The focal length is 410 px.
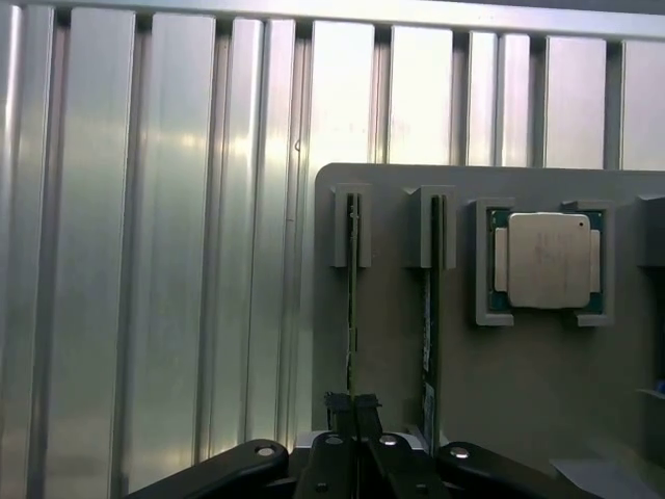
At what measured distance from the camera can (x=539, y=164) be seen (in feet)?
0.67

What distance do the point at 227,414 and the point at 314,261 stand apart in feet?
0.28

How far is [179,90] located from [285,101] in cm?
5.2

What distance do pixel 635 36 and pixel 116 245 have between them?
0.28 metres

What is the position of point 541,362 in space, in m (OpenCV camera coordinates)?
(0.101, 0.052, 0.196)

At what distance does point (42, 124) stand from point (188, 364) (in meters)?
0.14

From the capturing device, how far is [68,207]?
197 mm

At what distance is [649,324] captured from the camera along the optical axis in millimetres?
198

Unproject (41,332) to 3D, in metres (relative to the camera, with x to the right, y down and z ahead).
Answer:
(-0.141, 0.038, 0.196)

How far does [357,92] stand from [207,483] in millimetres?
179

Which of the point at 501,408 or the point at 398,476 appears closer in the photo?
the point at 398,476

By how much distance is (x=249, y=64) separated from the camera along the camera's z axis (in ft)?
0.66

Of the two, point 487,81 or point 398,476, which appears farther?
point 487,81

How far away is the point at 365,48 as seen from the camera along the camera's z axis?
20.4cm

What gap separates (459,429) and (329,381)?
0.07 meters

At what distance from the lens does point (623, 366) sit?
0.647 ft

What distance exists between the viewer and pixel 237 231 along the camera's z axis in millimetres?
200

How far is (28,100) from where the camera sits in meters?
0.20

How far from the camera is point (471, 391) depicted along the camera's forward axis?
0.19 metres

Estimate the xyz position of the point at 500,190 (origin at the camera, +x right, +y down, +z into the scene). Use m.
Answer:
(0.082, -0.031, 0.198)

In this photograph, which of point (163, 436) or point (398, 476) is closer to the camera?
point (398, 476)
